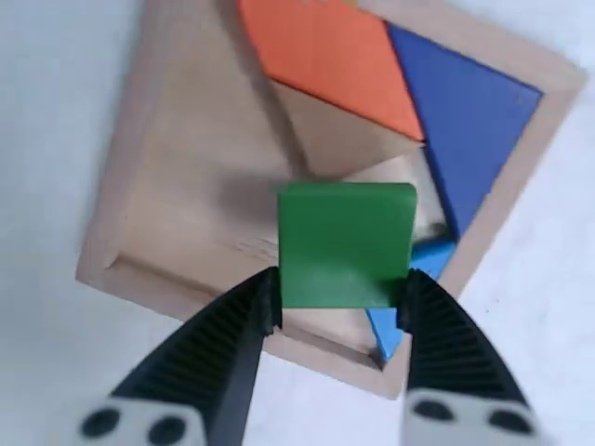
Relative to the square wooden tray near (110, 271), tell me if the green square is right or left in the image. right
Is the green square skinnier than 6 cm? yes
